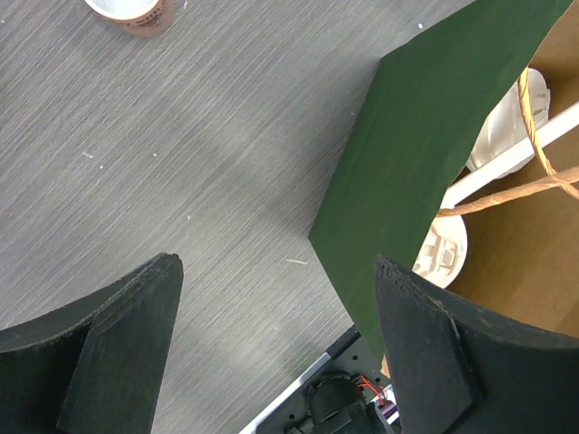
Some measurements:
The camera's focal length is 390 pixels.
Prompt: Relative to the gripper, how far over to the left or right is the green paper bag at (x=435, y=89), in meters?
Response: Right 0.091 metres.

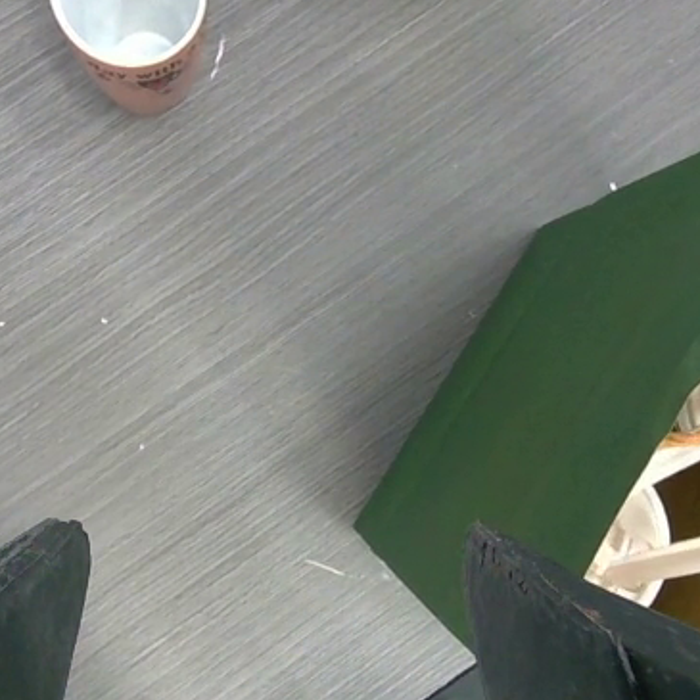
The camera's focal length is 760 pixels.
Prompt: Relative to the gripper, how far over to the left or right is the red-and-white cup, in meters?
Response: Left 0.079 metres.

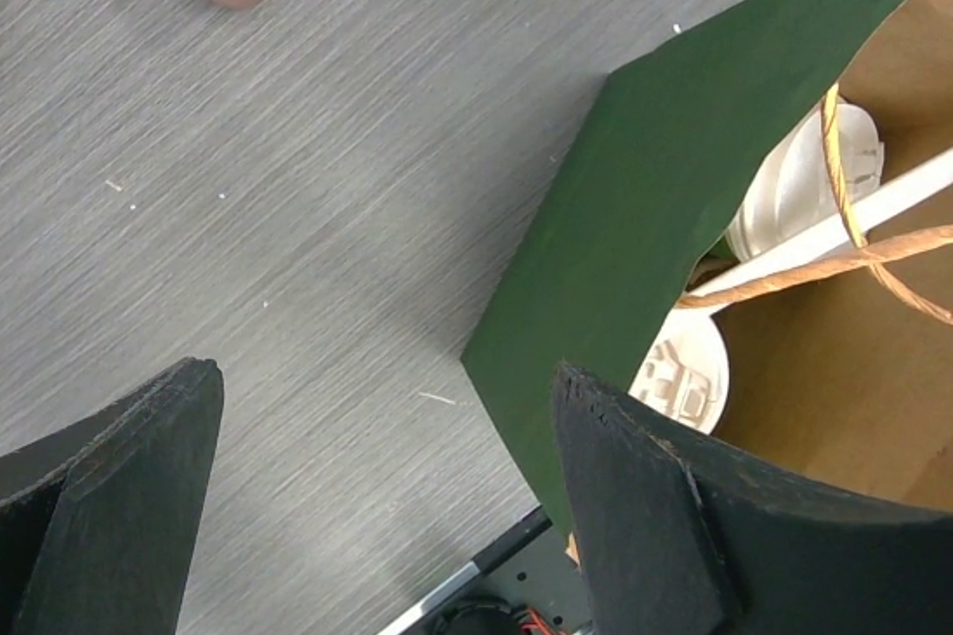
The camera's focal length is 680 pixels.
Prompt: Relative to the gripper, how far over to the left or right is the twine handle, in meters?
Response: Right 0.105 metres.

